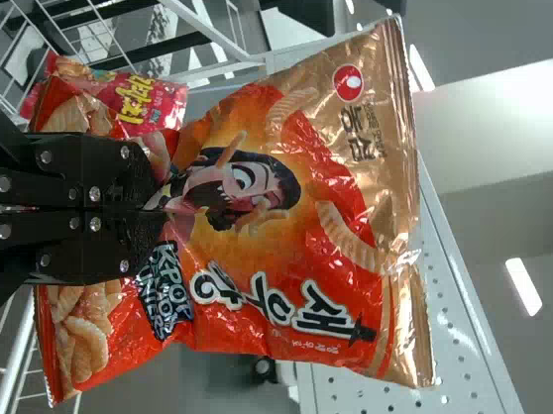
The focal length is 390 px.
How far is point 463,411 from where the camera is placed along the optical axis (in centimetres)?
33.6

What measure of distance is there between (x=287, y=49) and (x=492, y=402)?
2.055ft

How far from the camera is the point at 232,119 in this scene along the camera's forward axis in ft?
0.54

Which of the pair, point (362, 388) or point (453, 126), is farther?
point (453, 126)

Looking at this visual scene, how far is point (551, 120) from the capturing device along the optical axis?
164.4 cm

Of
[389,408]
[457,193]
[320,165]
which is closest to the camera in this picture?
[320,165]

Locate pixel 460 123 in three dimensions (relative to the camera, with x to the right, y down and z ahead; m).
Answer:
(0.861, -0.393, 1.784)

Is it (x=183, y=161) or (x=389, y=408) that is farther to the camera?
(x=389, y=408)

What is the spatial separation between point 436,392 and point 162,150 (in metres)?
0.33

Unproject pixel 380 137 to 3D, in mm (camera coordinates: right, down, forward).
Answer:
(43, -29, 161)

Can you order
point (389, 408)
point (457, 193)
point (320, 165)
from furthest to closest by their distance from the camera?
point (457, 193), point (389, 408), point (320, 165)

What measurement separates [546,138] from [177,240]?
188.6 cm

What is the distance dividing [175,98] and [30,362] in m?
0.45

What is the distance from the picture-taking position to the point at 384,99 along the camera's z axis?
16.4 centimetres

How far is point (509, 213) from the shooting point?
172.5 cm

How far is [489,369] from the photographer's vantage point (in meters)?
0.35

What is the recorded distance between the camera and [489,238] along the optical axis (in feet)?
6.21

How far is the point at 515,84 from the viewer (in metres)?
1.82

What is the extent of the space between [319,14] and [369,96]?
1824 millimetres

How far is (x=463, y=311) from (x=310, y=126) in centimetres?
31.6

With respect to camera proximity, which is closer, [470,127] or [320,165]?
[320,165]

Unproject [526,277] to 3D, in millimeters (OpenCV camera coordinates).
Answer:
(1409, 401, 2122)

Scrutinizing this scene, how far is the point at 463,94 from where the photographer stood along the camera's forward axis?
74.12 inches
